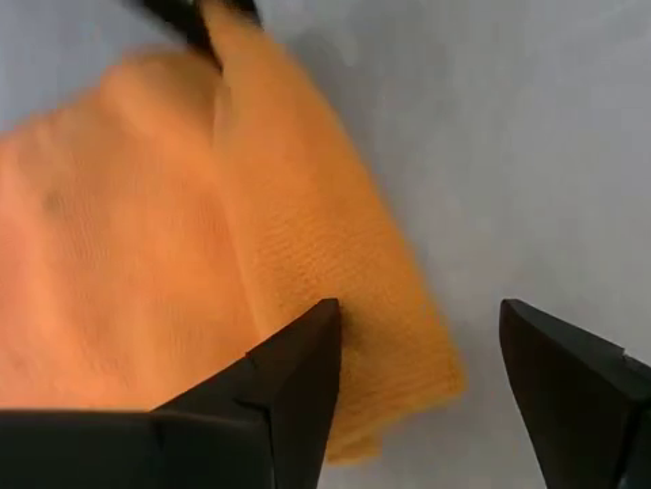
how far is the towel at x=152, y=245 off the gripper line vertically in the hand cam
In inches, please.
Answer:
up by 0.2 inches
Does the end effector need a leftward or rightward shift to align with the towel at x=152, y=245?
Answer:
left
